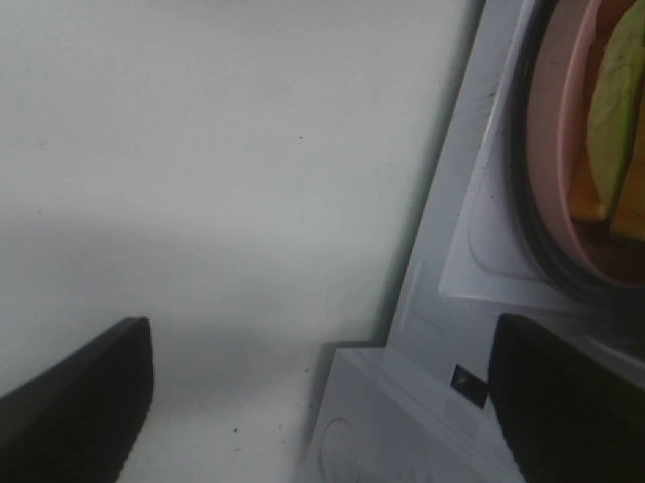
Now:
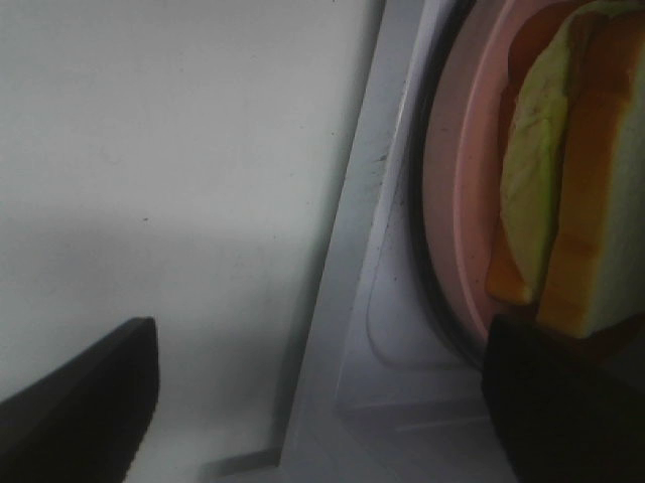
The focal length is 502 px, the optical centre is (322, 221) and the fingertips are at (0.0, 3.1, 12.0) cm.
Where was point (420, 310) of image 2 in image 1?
[509, 227]
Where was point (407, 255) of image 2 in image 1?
[503, 178]
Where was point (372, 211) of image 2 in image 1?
[480, 137]
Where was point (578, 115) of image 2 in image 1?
out of view
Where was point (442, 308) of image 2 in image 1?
[529, 225]
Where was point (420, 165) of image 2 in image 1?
[525, 99]
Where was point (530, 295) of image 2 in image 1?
[605, 212]
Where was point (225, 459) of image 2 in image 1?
[340, 342]
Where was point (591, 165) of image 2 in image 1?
out of view
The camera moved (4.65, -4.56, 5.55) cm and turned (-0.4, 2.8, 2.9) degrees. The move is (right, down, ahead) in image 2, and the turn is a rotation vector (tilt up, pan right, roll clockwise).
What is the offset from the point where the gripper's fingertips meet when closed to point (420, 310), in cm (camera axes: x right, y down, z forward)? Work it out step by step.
Same point in image 1: (509, 227)
Lens distortion: small
Without the rotation = (509, 227) rotated by (0.4, -2.8, -2.9) degrees = (482, 215)
Shift in y = 215 - 310 = -95 px
Pixels from centre = 215 - 221 = -6 px
Depth = (focal length * move down - pixels from centre * move ahead) / shift = (502 * (-4.56) - (-6) * 5.55) / (-95) = (-2289.12 - (-33.3)) / (-95) = -2255.82 / (-95) = 23.7 cm
Right of the camera = (x - centre x) * depth / focal length = (420 - 322) * 23.7 / 502 = 4.6 cm
Down from the camera = (y - centre y) * depth / focal length = (310 - 221) * 23.7 / 502 = 4.2 cm
Offset = (right, down, depth) - fingertips = (4.6, 4.2, 23.7) - (0.0, 3.1, 12.0) = (4.6, 1.1, 11.7) cm
Between the fingers? no
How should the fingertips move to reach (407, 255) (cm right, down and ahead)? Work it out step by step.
Same point in image 1: (503, 178)
Lens distortion: small
Without the rotation = (503, 178) rotated by (0.4, -2.8, -2.9) degrees = (473, 167)
Shift in y = 167 - 255 = -88 px
Pixels from centre = 167 - 221 = -54 px
Depth = (focal length * move down - pixels from centre * move ahead) / shift = (502 * (-4.56) - (-54) * 5.55) / (-88) = (-2289.12 - (-299.7)) / (-88) = -1989.42 / (-88) = 22.6 cm
Right of the camera = (x - centre x) * depth / focal length = (407 - 322) * 22.6 / 502 = 3.8 cm
Down from the camera = (y - centre y) * depth / focal length = (255 - 221) * 22.6 / 502 = 1.5 cm
Offset = (right, down, depth) - fingertips = (3.8, 1.5, 22.6) - (0.0, 3.1, 12.0) = (3.8, -1.6, 10.6) cm
Between the fingers? no
